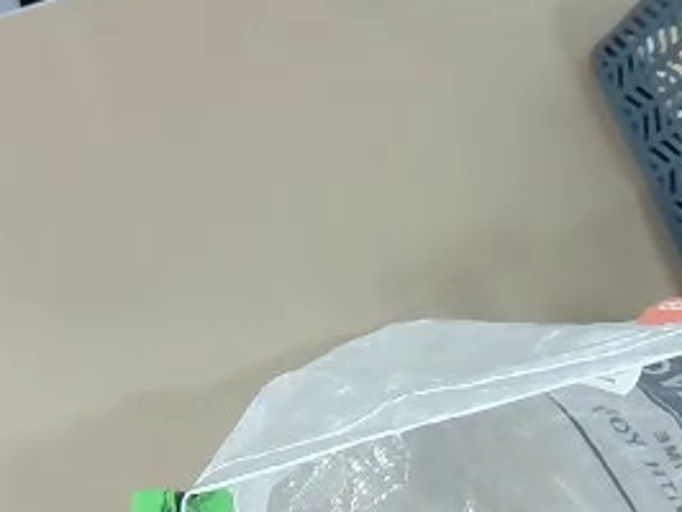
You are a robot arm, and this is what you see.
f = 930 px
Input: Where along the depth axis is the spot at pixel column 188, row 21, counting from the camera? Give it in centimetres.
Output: 47.5 cm.
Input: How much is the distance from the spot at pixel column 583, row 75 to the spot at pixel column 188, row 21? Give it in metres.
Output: 0.232 m.
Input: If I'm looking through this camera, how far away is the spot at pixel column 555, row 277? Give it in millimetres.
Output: 496 mm.
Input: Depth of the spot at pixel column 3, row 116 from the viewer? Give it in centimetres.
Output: 43.6 cm.
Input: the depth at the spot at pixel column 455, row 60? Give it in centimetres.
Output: 51.5 cm.
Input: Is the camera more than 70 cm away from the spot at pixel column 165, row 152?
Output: No.
